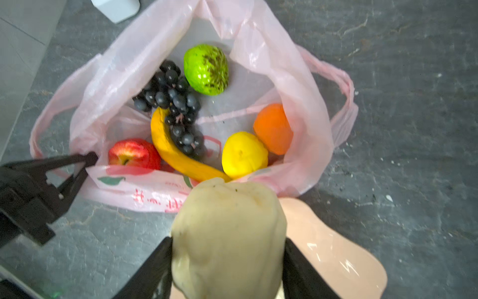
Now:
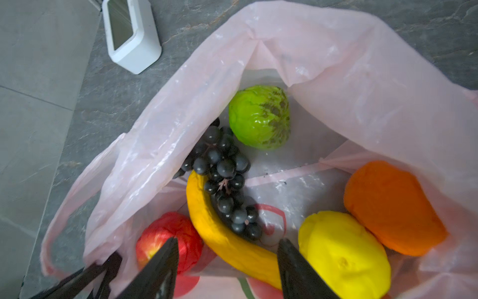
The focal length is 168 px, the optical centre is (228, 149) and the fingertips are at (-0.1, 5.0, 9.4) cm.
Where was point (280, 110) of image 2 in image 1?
[216, 62]
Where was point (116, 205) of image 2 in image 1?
[96, 105]
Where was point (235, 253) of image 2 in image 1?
[181, 162]
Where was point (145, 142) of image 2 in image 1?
[121, 57]
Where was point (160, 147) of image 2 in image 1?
[133, 63]
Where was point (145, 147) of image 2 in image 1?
[121, 61]
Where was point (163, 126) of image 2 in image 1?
[136, 47]
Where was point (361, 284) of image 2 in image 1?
[246, 162]
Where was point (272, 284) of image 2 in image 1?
[205, 180]
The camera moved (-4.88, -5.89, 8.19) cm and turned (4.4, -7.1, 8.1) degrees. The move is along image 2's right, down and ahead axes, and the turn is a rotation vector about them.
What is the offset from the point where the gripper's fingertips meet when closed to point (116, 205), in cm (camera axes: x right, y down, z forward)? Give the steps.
Same point in image 1: (96, 105)
Lens distortion: small, but non-square pixels can throw off triangulation
Estimated depth ≈ 14.7 cm
Right of the camera ≈ -9.8 cm
Down from the camera ≈ 4.6 cm
Offset = (right, down, depth) - fingertips = (-9.8, 4.6, 14.7) - (-0.1, 5.0, 9.4) = (-9.7, -0.4, 5.3) cm
Between the fingers? no
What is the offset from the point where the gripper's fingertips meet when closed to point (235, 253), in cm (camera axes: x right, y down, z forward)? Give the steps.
Same point in image 1: (181, 162)
Lens distortion: small
Without the rotation = (181, 162) rotated by (-4.4, 7.1, -8.1) degrees = (206, 180)
Parallax in y = 180 - 253 = -73 px
Pixels from centre = 180 - 149 = 31 px
Depth = (focal length * move down - pixels from centre * move ahead) / parallax = (168 * (-5.89) - 31 * 8.19) / (-73) = (-989.52 - 253.89) / (-73) = -1243.41 / (-73) = 17.0 cm
Right of the camera ≈ 0.7 cm
Down from the camera ≈ 9.8 cm
Offset = (right, down, depth) - fingertips = (0.7, 9.8, 17.0) - (-0.1, 5.0, 9.4) = (0.8, 4.8, 7.6) cm
Between the fingers? no
